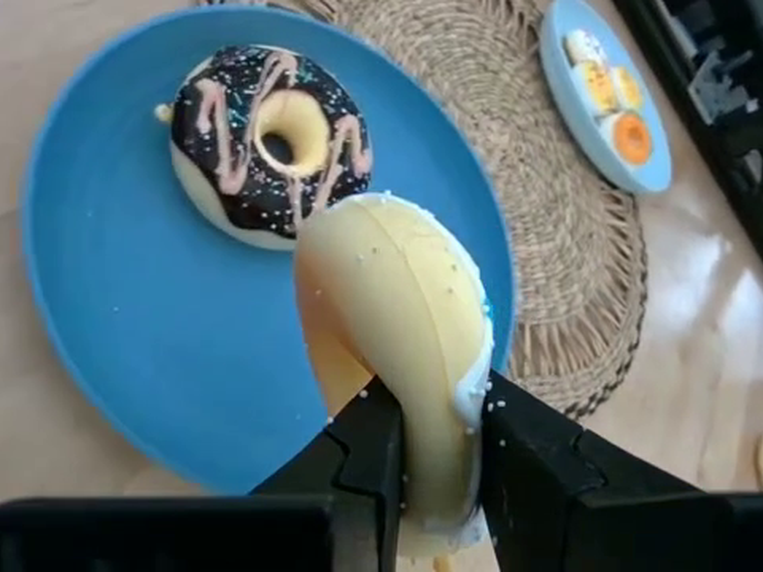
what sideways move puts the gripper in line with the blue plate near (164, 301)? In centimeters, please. For the fingers to line up with the blue plate near (164, 301), the hand should shift 8.4 cm to the left.
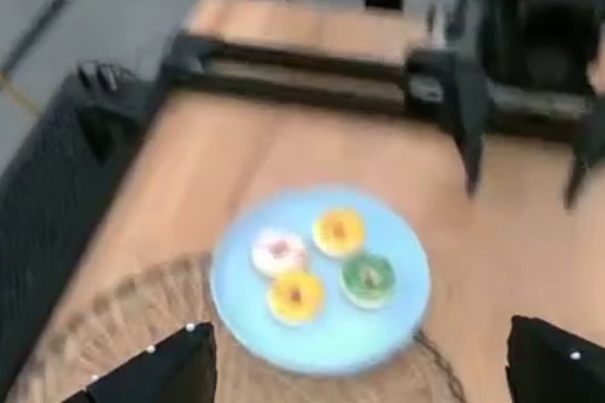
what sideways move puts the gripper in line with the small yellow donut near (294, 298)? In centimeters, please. For the fingers to line up with the small yellow donut near (294, 298), the hand should shift 2.0 cm to the left.
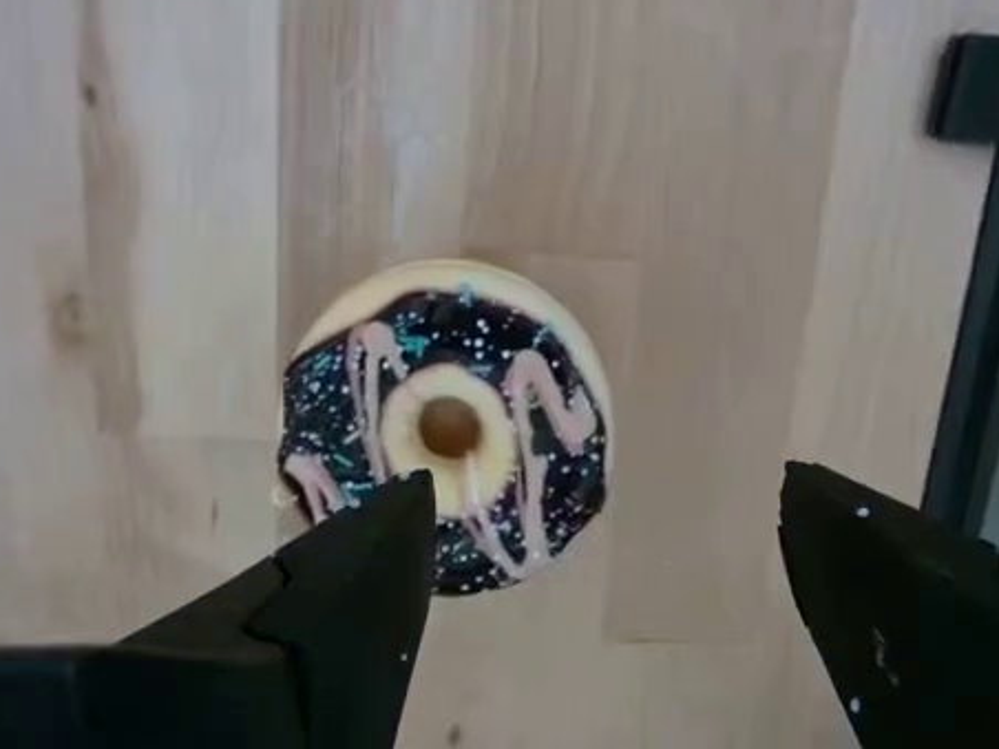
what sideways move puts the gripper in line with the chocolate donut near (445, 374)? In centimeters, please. For the fingers to line up with the chocolate donut near (445, 374), the hand should shift 3.1 cm to the left.
